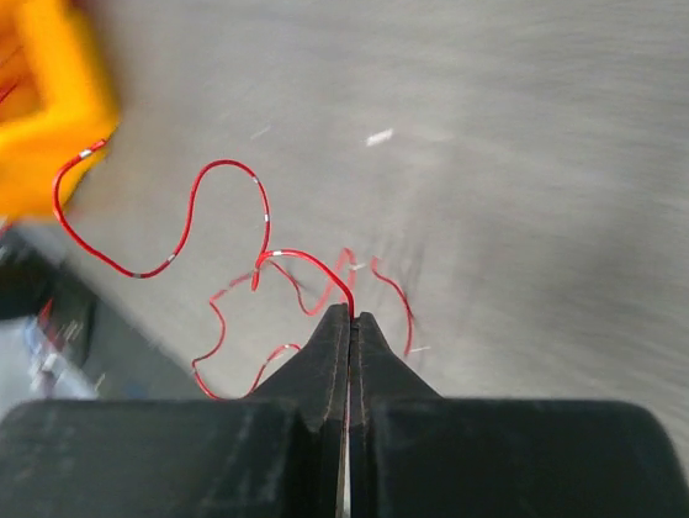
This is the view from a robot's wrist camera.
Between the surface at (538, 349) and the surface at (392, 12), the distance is 14.9 cm.
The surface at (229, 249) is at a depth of 28.9 cm.
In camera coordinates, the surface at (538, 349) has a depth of 18.0 cm.
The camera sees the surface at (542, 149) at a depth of 17.0 cm.
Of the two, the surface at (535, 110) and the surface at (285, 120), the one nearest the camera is the surface at (535, 110).
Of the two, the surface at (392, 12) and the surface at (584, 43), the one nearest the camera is the surface at (584, 43).
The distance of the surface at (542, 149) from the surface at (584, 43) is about 3.6 cm.
